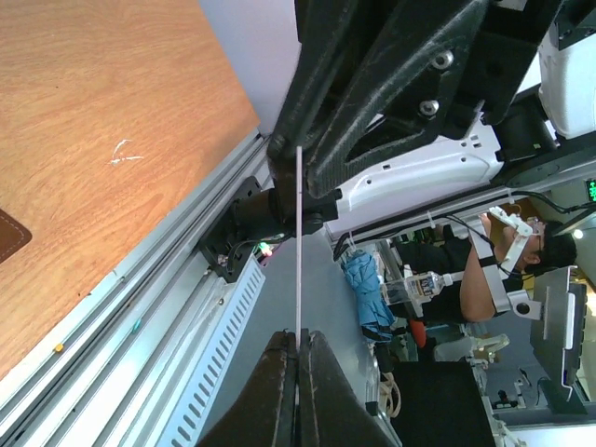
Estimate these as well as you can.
<question>The spot at (318, 126) is how far from the spot at (511, 381)?
A) 380.5 cm B) 682.6 cm</question>
<answer>A</answer>
<question>For the log: distance between the spot at (437, 432) and the spot at (541, 432)?
A) 231.6 cm B) 355.0 cm C) 834.0 cm D) 544.2 cm</question>
<answer>A</answer>
<question>In this picture, how far from the camera is the spot at (97, 68)?
A) 56.8 cm B) 36.6 cm</question>
<answer>B</answer>
<question>8 cm — is the spot at (318, 126) closer than that to the camera?
A) No B) Yes</question>
<answer>A</answer>
